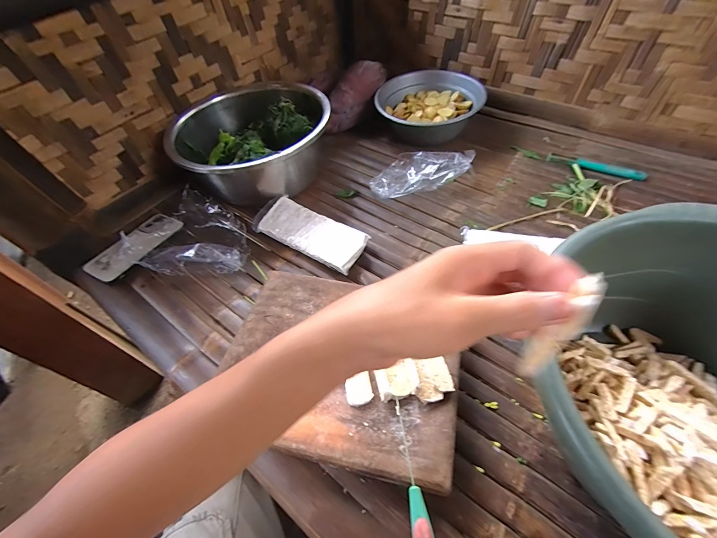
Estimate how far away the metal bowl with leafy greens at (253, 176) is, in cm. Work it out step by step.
Edges: (162, 144), (322, 144)
Real size ~ 32.7 cm
Size in the image = 322 - 162 = 160 px
Focal length ~ 310 px
Depth = focal length * real size / size in the image = 310 * 32.7 / 160 = 63.4 cm
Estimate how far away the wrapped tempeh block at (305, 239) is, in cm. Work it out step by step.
Edges: (262, 208), (359, 256)
Real size ~ 19.7 cm
Size in the image = sqrt((359 - 262)**2 + (256 - 208)**2) = 108 px
Depth = focal length * real size / size in the image = 310 * 19.7 / 108 = 56.5 cm
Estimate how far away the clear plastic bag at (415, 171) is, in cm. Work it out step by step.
Edges: (369, 182), (473, 160)
Real size ~ 21.4 cm
Size in the image = sqrt((473 - 369)**2 + (182 - 160)**2) = 106 px
Depth = focal length * real size / size in the image = 310 * 21.4 / 106 = 62.6 cm
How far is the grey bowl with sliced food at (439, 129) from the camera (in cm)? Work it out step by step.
Edges: (373, 102), (486, 102)
Real size ~ 26.9 cm
Size in the image = 486 - 373 = 113 px
Depth = focal length * real size / size in the image = 310 * 26.9 / 113 = 73.8 cm
